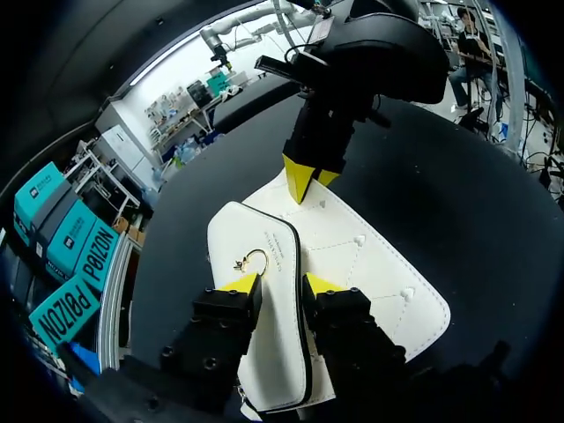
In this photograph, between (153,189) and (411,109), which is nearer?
(411,109)

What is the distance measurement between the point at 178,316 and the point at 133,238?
0.860m

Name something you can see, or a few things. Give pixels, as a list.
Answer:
- gold ring clasp [253, 259]
- bag [352, 274]

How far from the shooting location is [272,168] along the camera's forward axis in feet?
1.022

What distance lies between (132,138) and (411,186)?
500.9cm

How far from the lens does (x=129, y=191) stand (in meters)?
2.782

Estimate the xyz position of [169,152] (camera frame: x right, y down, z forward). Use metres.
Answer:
(-2.688, -1.393, 3.748)

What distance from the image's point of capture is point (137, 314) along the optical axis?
0.238m

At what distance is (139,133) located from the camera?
334.5 cm

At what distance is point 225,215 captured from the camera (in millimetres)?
189

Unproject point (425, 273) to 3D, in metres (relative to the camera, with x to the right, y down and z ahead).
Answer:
(0.117, 0.052, 0.112)

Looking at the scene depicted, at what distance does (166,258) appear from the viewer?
0.298 meters

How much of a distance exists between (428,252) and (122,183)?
164.63 inches

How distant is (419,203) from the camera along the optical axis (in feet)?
0.496

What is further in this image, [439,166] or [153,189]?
[153,189]

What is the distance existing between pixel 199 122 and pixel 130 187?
2.152 m

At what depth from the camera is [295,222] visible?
15.8cm

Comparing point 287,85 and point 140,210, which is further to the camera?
point 140,210
